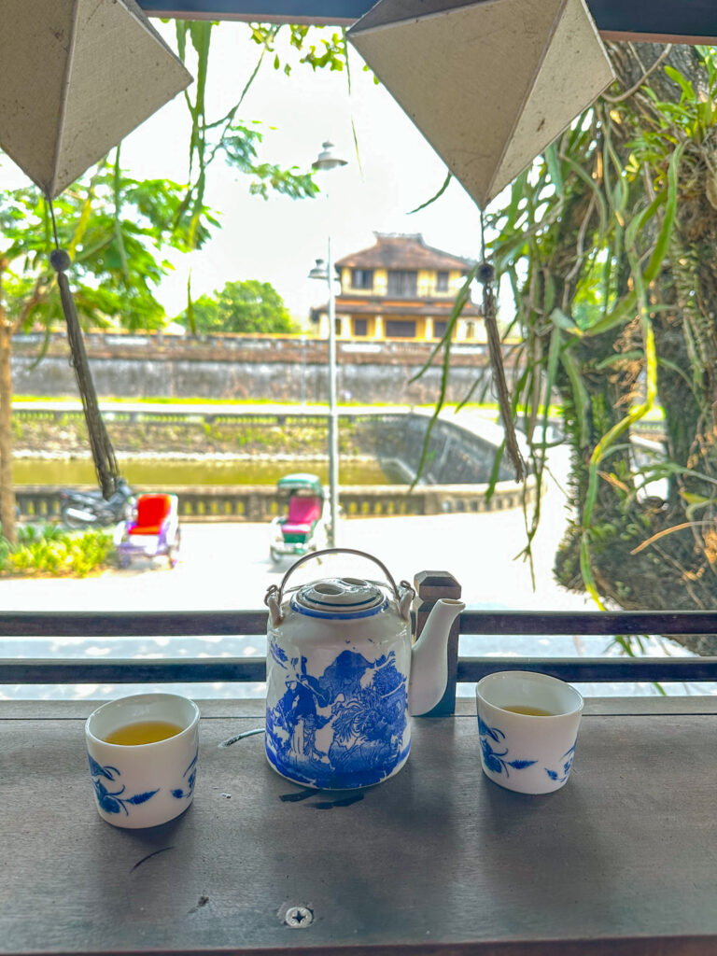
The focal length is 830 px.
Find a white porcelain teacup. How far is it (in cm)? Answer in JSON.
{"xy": [144, 757], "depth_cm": 47.0}
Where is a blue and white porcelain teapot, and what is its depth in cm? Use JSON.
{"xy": [349, 676], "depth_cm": 49.3}
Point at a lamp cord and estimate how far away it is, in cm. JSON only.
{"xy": [84, 372], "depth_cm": 59.1}
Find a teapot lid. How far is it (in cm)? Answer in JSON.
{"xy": [340, 598], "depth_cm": 51.0}
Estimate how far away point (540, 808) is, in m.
0.502
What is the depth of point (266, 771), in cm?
53.7
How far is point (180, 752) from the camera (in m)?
0.483
